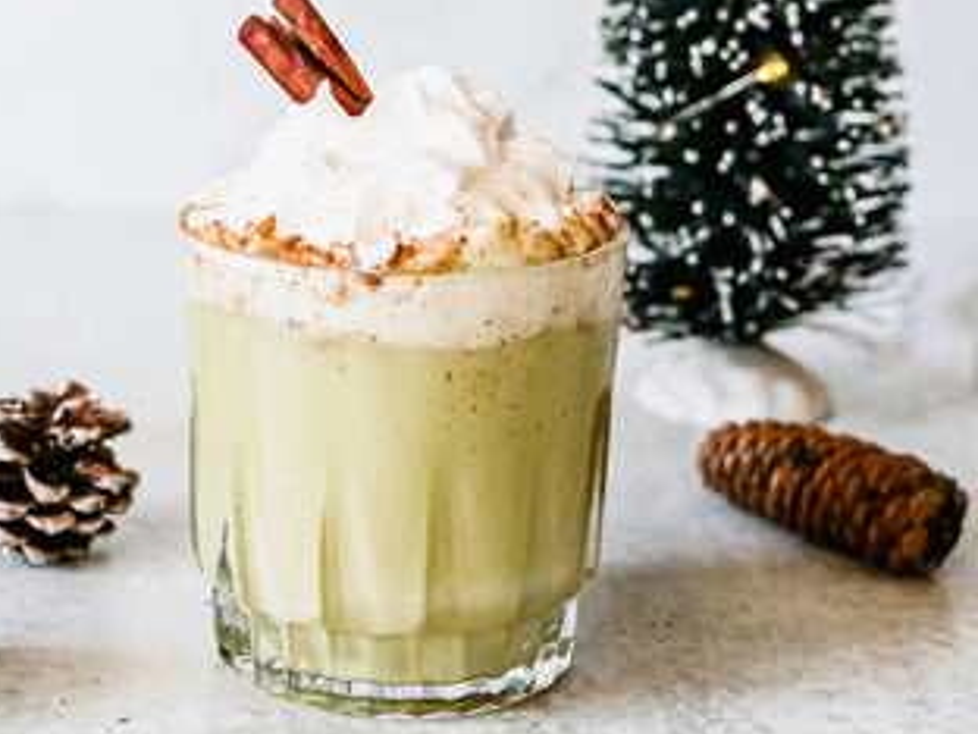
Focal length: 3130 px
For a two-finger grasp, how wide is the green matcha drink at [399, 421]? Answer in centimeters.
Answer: 7.9 centimetres
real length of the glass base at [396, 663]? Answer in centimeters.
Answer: 6.8 centimetres
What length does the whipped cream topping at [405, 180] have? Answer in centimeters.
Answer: 7.6 centimetres
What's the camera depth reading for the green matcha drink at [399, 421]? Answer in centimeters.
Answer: 58.8 centimetres
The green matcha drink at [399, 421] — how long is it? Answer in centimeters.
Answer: 11.9 centimetres
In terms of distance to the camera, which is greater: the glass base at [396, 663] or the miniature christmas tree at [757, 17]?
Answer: The miniature christmas tree
